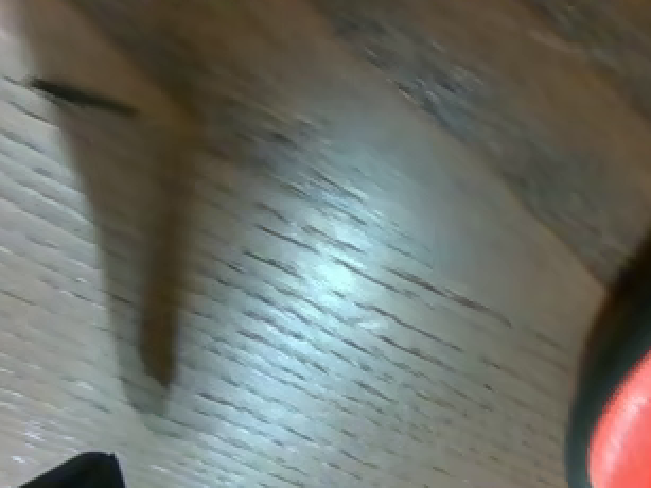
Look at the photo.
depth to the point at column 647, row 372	0.069 m
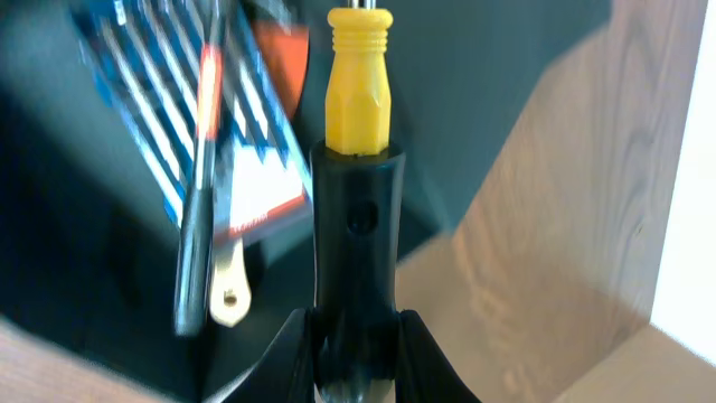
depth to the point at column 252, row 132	0.192 m
